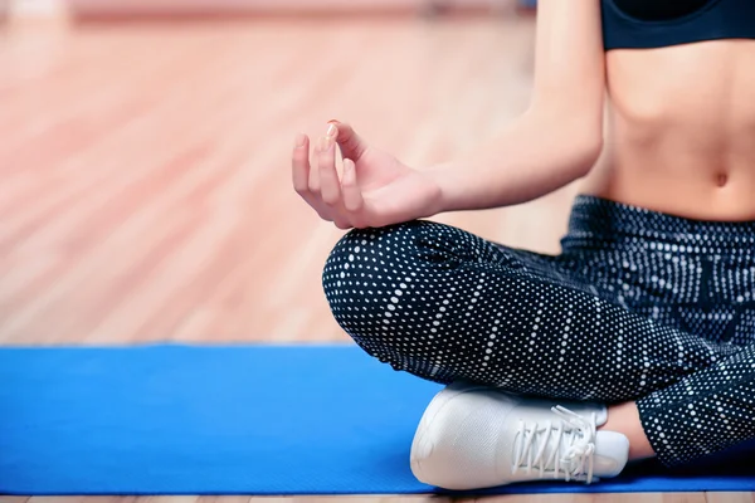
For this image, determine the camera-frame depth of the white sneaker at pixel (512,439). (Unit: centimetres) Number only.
186.5
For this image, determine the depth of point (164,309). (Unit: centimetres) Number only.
250.0
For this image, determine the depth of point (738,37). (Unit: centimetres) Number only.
190.8
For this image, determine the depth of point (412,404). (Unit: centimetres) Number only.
208.2
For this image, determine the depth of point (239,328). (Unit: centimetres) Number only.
241.3
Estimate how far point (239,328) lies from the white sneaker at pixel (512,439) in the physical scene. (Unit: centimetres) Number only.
64.3
